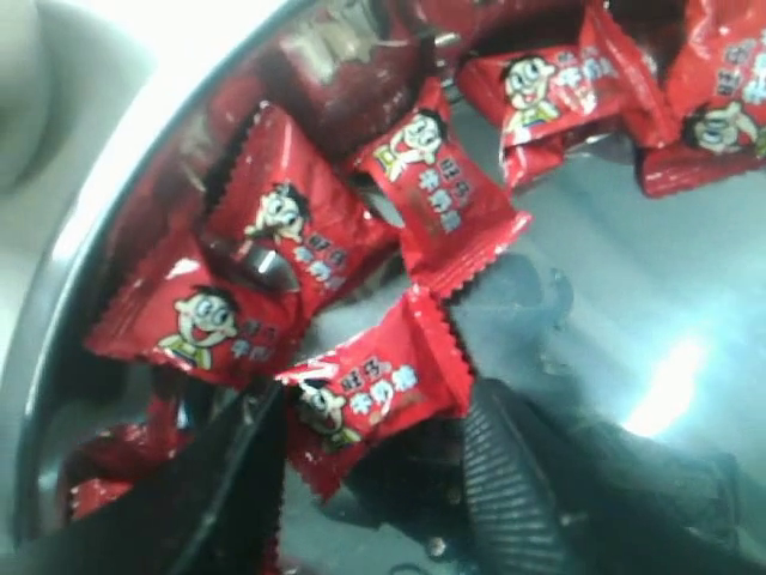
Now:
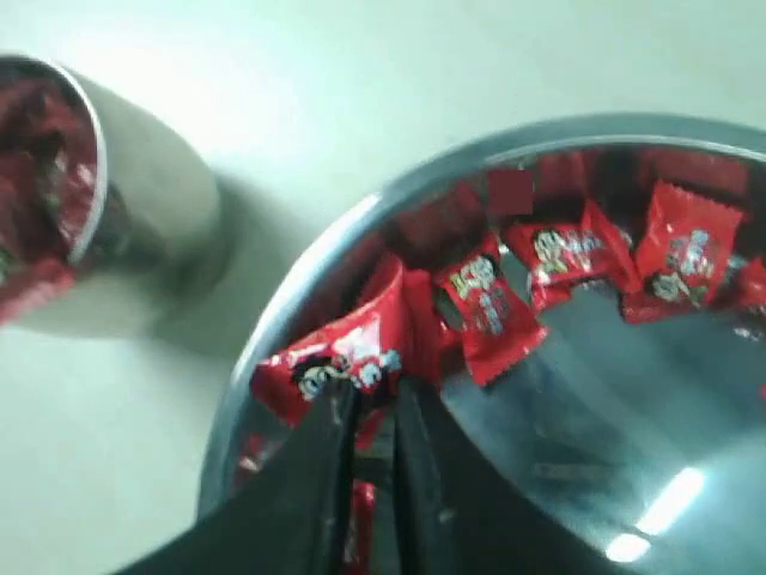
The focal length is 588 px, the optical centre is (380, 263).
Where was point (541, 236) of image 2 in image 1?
[515, 69]
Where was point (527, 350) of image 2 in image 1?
[499, 250]
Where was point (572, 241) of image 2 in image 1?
[565, 67]
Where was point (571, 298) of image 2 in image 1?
[564, 165]
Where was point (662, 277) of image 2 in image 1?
[711, 114]
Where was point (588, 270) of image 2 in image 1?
[591, 112]
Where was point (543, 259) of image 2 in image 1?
[520, 104]
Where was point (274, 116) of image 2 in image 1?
out of view
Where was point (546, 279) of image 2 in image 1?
[525, 136]
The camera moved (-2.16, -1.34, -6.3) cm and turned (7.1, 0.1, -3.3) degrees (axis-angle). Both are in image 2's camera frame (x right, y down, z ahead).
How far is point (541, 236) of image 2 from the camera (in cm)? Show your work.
In image 1: (515, 69)
Lens distortion: small
Without the rotation = (515, 69) rotated by (-7.1, -0.1, 3.3) degrees = (518, 155)
Shift in y = 155 − 236 = -81 px
Pixels from centre = 155 − 263 = -108 px
Depth = (focal length × move down − pixels from centre × move ahead) ÷ shift = (588 × (-1.34) − (-108) × (-6.3)) ÷ (-81) = (-787.92 − 680.4) ÷ (-81) = -1468.32 ÷ (-81) = 18.1 cm
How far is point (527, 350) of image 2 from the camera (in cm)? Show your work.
In image 1: (499, 250)
Lens distortion: small
Without the rotation = (499, 250) rotated by (-7.1, -0.1, 3.3) degrees = (497, 330)
Shift in x = 497 − 527 = -30 px
Pixels from centre = 497 − 380 = 117 px
Depth = (focal length × move right − pixels from centre × move ahead) ÷ shift = (588 × (-2.16) − 117 × (-6.3)) ÷ (-30) = (-1270.08 − (-737.1)) ÷ (-30) = -532.98 ÷ (-30) = 17.8 cm
